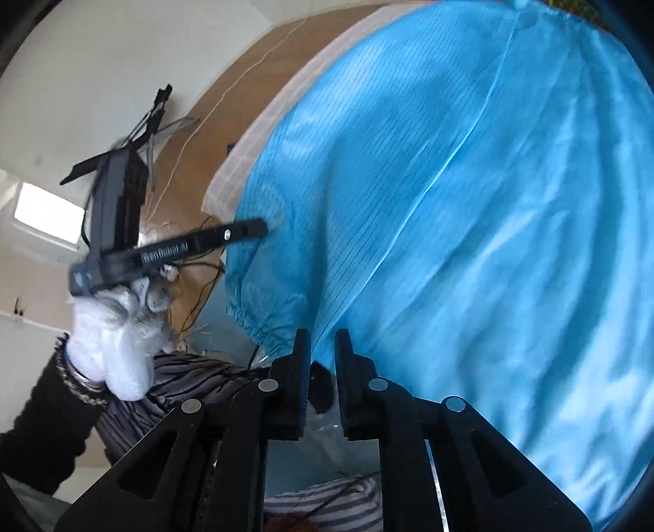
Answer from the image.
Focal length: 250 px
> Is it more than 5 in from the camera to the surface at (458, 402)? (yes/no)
no
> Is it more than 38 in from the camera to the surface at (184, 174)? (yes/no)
yes
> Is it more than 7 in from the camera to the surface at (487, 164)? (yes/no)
no
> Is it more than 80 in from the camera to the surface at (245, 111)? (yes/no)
no
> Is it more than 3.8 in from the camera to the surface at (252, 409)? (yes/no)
no
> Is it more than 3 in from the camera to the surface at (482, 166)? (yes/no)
yes
